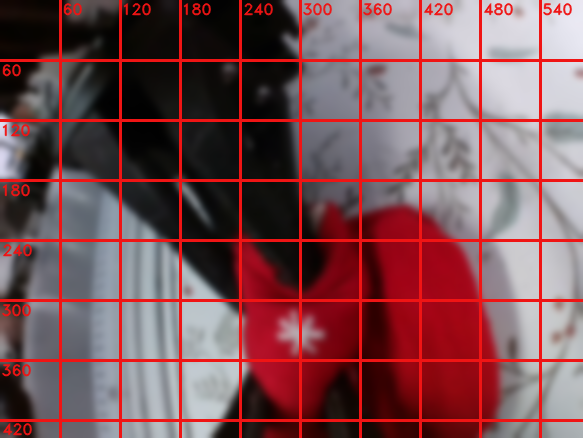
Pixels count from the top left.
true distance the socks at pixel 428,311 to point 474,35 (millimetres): 129
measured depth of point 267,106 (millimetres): 106
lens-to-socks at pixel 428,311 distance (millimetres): 77
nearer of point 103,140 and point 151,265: point 103,140
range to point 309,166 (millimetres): 144
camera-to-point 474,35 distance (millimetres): 114
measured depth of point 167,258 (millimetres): 186
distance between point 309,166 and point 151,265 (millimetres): 129
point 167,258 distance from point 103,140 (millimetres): 124
